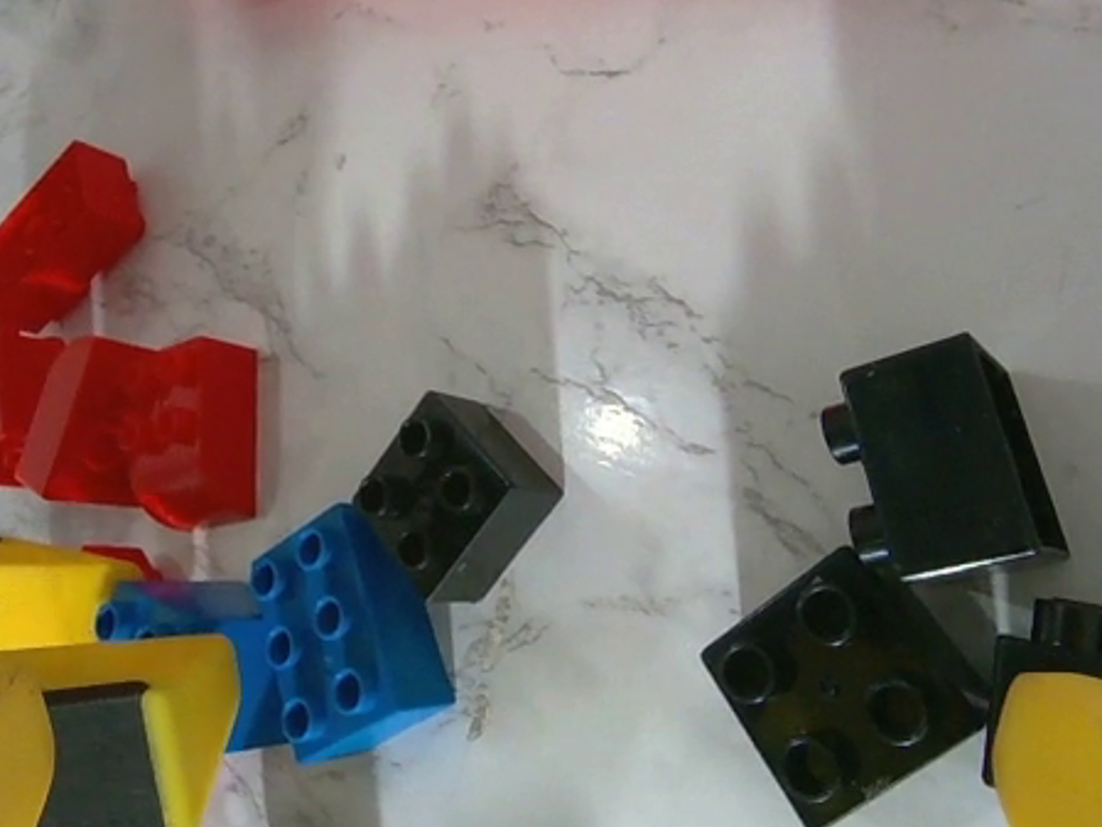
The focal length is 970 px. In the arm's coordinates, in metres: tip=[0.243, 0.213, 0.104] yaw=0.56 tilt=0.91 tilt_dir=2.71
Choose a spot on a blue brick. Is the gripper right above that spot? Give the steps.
Blue brick: pixel (357, 663)
Spot straight below the gripper: (787, 689)
Offset right in the image ~ -0.093 m
Offset up in the image ~ 0.003 m
Image right, in the arm's axes = (cos(yaw), sin(yaw)) = (cos(0.56), sin(0.56)) = (0.847, 0.531)
Image up, in the arm's axes = (-sin(yaw), cos(yaw)) = (-0.531, 0.847)
Move = offset right * image right + offset up * image up = -0.093 * (0.847, 0.531) + 0.003 * (-0.531, 0.847) = (-0.080, -0.047) m
Goal = tip + move = (0.243, 0.213) + (-0.080, -0.047) = (0.163, 0.166) m
Length of the move = sqrt((-0.080)**2 + (-0.047)**2) = 0.093 m
Lined up (within 0.02 m)? 0.093 >= 0.02, so no
